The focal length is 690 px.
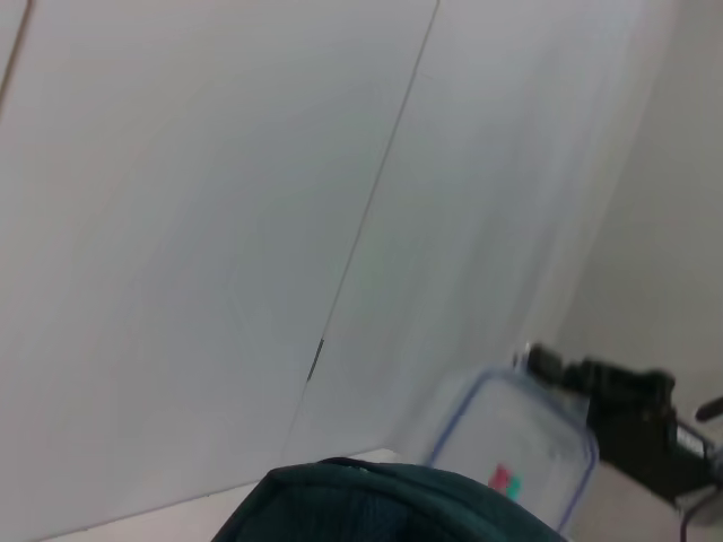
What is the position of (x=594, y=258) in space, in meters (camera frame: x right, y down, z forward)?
(0.543, -0.037, 1.562)

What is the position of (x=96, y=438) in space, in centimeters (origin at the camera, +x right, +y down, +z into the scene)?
(-16.5, 10.6, 44.5)

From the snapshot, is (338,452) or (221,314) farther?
(338,452)

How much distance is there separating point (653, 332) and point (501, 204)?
0.750 meters

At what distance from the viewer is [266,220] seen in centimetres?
51.7

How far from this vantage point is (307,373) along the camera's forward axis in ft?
2.113

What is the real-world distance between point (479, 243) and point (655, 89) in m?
0.891

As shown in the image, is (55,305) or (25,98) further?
(55,305)

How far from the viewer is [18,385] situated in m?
0.382

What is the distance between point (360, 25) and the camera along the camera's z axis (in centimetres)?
53.9

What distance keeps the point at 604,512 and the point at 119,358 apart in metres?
1.339

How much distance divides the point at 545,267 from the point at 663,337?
0.424 m

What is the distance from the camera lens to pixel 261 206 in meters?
0.506

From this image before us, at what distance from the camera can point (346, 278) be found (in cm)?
64.6

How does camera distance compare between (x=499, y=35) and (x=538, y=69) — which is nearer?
(x=499, y=35)

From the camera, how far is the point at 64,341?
39.8 centimetres

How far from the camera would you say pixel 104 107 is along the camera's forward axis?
1.213 feet

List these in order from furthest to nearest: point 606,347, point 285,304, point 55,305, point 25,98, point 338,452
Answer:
1. point 606,347
2. point 338,452
3. point 285,304
4. point 55,305
5. point 25,98

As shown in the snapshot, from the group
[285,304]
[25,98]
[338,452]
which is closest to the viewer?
[25,98]

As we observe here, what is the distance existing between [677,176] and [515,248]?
2.206ft

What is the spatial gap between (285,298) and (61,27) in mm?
286

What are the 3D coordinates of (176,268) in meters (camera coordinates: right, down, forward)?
(-0.117, -0.004, 0.454)

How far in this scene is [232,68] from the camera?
43.8 cm
